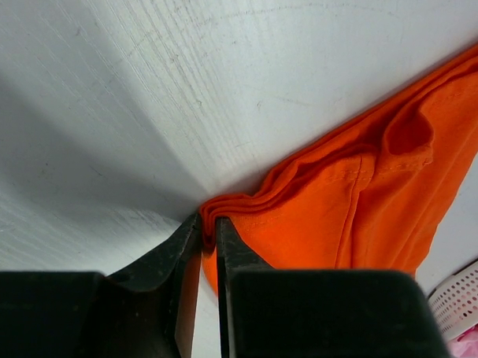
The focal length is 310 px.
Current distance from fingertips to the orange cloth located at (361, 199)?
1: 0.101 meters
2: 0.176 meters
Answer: 1
